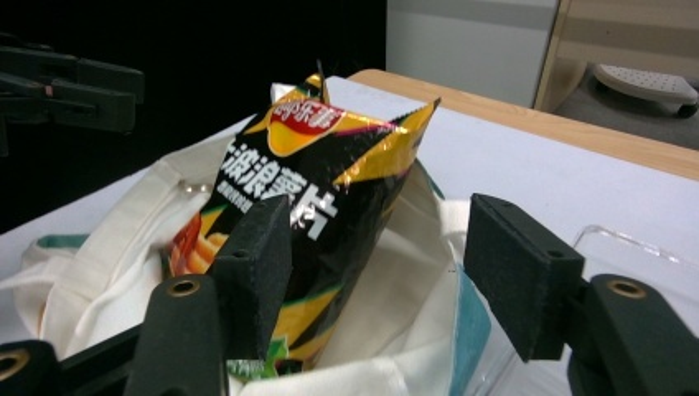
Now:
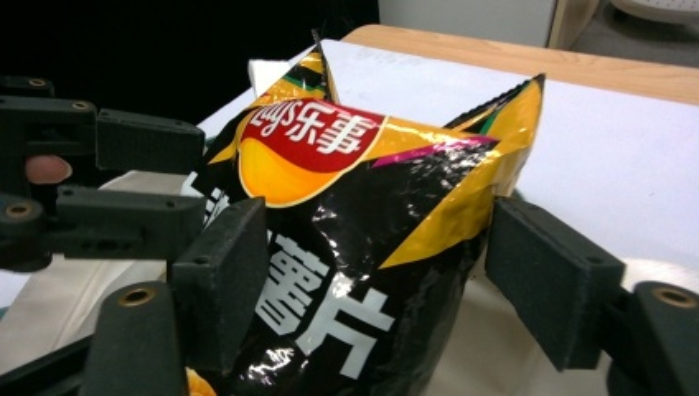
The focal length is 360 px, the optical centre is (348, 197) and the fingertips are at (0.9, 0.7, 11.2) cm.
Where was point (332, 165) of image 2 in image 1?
[314, 133]
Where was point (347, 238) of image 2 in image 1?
[318, 168]
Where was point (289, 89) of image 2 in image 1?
[298, 96]
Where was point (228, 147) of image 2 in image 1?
[259, 124]
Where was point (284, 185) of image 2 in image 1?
[289, 143]
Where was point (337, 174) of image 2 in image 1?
[316, 137]
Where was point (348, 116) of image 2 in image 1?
[326, 108]
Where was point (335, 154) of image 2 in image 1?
[317, 127]
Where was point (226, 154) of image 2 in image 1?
[257, 128]
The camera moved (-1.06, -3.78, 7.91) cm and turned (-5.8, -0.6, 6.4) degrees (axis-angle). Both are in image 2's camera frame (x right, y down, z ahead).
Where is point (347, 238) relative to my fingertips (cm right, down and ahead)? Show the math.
In image 1: (318, 168)
Lens distortion: small
Without the rotation = (318, 168) rotated by (5.8, 0.6, -6.4) degrees = (316, 134)
Parallax in y = 134 − 238 = -104 px
Pixels from centre = 134 − 197 = -63 px
Depth = (focal length × move down − pixels from centre × move ahead) ÷ parallax = (360 × (-3.78) − (-63) × 7.91) ÷ (-104) = (-1360.8 − (-498.33)) ÷ (-104) = -862.47 ÷ (-104) = 8.3 cm
Right of the camera = (x − centre x) × depth ÷ focal length = (347 − 348) × 8.3 ÷ 360 = 0.0 cm
Down from the camera = (y − centre y) × depth ÷ focal length = (238 − 197) × 8.3 ÷ 360 = 0.9 cm
Offset = (right, down, depth) − fingertips = (0.0, 0.9, 8.3) − (0.9, 0.7, 11.2) = (-0.9, 0.2, -2.9) cm
Between the fingers? maybe
